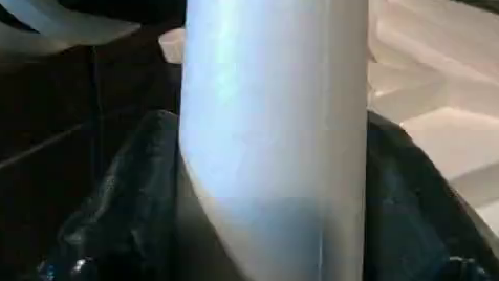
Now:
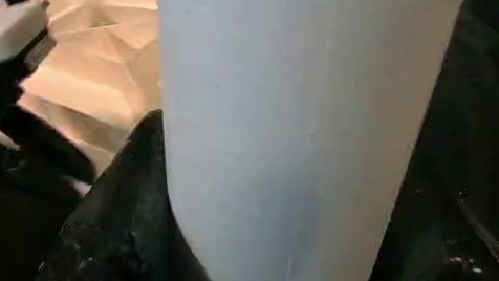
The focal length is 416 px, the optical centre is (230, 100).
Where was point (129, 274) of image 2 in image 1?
on the gripper
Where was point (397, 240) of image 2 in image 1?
on the gripper
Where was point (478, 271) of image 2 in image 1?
on the gripper
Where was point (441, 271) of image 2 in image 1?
on the gripper
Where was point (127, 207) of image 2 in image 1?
on the gripper
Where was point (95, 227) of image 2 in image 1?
on the gripper
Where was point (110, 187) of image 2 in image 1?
on the gripper
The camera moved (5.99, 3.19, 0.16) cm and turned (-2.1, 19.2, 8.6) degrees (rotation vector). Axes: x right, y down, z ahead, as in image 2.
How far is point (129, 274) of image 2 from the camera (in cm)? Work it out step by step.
In image 1: it moves with the camera, so can't triangulate
Depth ~ 5.9 cm
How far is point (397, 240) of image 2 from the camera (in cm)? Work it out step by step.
In image 1: it moves with the camera, so can't triangulate
Depth ~ 6.8 cm
